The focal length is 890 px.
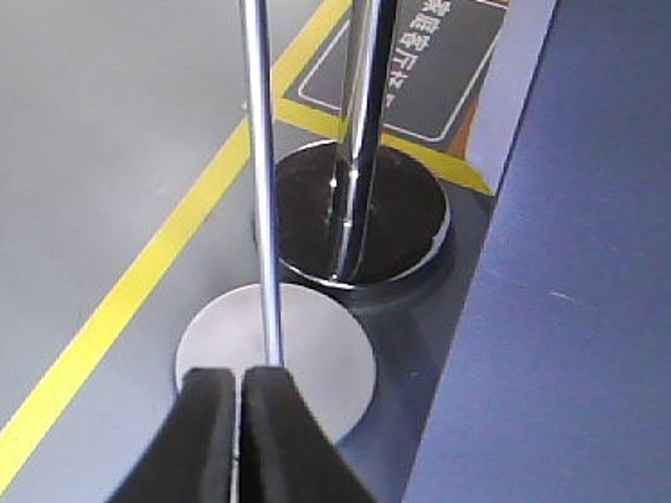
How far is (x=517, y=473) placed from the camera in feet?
2.586

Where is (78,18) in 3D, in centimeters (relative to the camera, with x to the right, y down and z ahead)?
(-49.6, -45.2, 165.7)

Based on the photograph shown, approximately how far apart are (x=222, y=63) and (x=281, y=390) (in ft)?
5.029

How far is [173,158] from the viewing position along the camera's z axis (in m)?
1.467

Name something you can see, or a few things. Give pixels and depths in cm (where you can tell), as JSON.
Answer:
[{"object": "thin sign pole", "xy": [250, 76]}, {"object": "chrome barrier post", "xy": [375, 26], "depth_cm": 97.5}, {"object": "fridge", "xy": [639, 259], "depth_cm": 63.7}]

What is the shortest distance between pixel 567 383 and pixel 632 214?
16.4cm

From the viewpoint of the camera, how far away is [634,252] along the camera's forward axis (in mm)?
637

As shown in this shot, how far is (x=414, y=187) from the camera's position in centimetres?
142.6

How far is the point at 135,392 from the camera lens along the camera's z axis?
3.973 ft

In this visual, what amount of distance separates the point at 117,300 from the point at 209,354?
0.207 meters

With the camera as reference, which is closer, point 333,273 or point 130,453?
point 130,453

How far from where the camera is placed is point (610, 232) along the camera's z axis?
2.087 feet

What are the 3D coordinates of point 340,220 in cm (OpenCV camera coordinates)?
(0.7, -4.6, 127.4)

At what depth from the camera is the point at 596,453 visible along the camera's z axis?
745 millimetres

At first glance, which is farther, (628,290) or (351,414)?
(351,414)

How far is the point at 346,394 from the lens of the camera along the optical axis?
1.201m

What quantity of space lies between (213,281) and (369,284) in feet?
0.773

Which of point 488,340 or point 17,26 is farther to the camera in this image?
point 17,26
